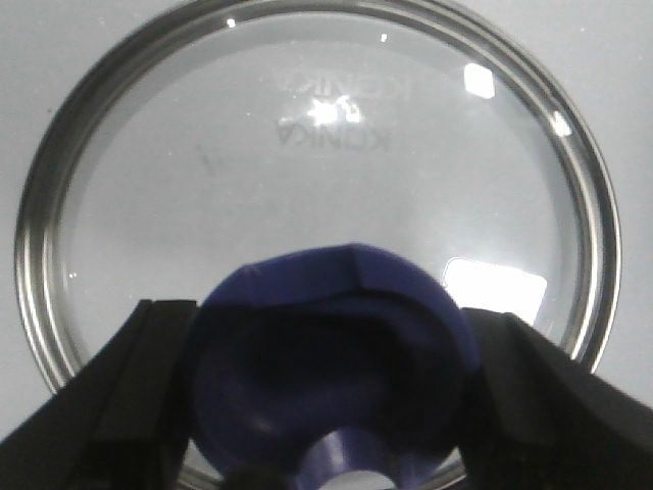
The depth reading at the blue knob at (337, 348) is 91 mm.
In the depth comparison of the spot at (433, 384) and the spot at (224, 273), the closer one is the spot at (433, 384).
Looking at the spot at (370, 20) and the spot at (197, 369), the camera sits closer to the spot at (197, 369).
